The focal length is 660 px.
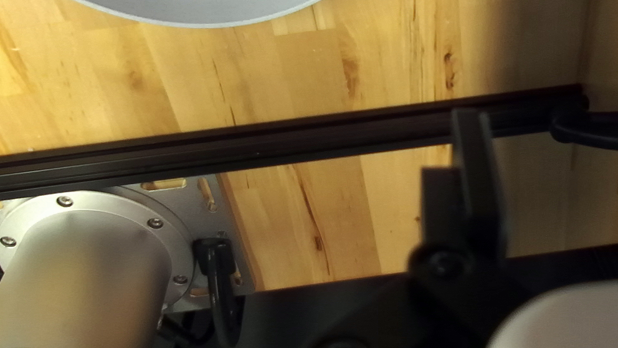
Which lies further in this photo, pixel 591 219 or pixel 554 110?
pixel 591 219

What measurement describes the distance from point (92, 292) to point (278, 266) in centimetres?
14.3

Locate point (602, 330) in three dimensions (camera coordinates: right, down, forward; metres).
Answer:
(0.032, 0.017, 0.069)

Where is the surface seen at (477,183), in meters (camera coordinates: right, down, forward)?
(0.030, 0.002, 0.113)

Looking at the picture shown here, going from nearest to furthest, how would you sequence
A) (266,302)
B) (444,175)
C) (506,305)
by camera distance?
1. (506,305)
2. (444,175)
3. (266,302)

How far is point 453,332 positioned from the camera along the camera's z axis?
9.5 cm

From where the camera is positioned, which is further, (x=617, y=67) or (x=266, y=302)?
(x=266, y=302)

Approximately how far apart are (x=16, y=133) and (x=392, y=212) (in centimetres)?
24.2

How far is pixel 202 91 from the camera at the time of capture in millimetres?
404

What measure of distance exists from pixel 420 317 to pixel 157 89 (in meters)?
0.329

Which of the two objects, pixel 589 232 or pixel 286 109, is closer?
pixel 286 109

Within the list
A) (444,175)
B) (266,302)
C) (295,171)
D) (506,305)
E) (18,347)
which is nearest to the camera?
(506,305)

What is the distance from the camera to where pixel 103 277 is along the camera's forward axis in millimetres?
408

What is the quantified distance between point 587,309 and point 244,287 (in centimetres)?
45.2

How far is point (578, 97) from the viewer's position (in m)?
0.385

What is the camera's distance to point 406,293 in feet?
0.337

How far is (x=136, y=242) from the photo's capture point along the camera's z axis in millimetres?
439

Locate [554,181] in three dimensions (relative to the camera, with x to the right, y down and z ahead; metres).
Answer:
(0.170, 0.006, 0.441)

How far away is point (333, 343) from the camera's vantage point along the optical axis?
0.096 metres

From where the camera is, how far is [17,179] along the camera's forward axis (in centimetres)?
43.6

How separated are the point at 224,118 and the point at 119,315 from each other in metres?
0.128

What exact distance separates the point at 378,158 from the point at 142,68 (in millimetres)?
154

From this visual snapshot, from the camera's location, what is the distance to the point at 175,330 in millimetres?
514
